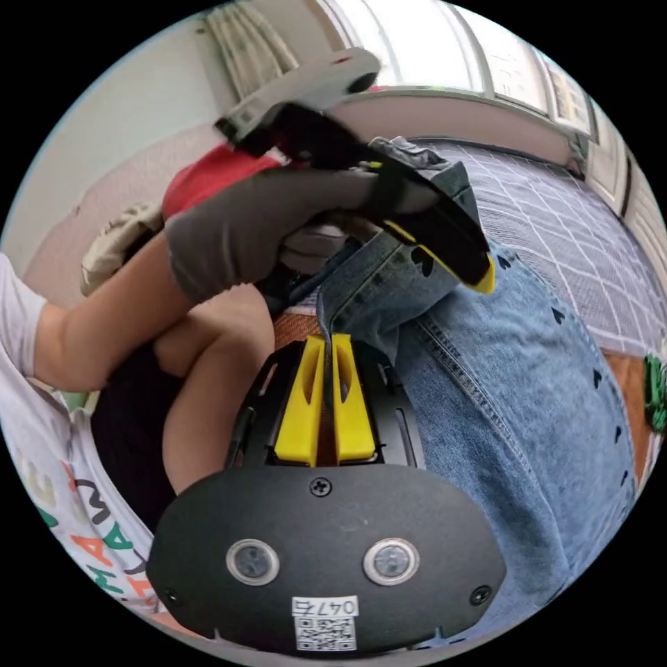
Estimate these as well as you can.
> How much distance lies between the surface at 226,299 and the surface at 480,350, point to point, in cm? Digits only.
33.8
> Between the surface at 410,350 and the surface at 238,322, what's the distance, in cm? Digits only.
22.0
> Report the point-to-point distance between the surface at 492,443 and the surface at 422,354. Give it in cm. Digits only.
15.1
